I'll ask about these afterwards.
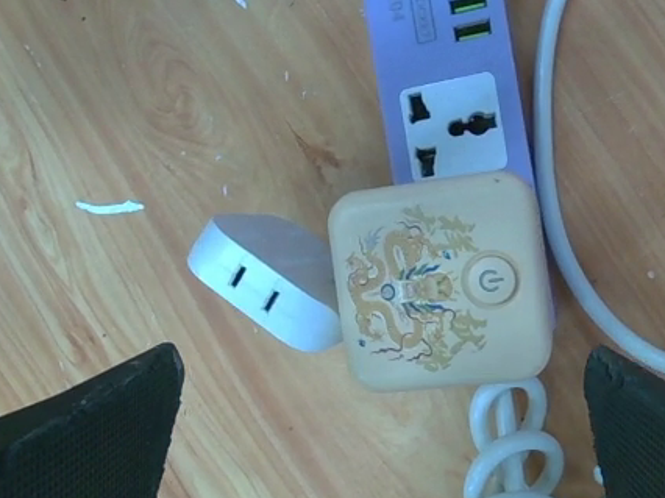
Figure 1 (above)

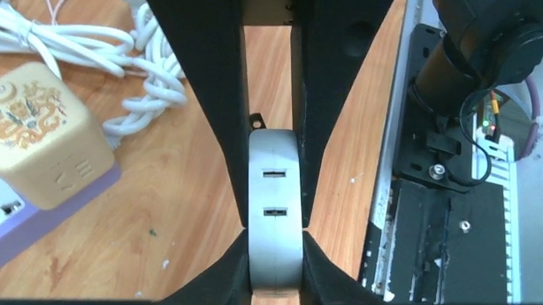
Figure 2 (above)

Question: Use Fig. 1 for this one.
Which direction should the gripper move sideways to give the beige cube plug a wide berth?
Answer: Left

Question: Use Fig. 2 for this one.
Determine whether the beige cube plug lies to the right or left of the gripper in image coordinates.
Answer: Left

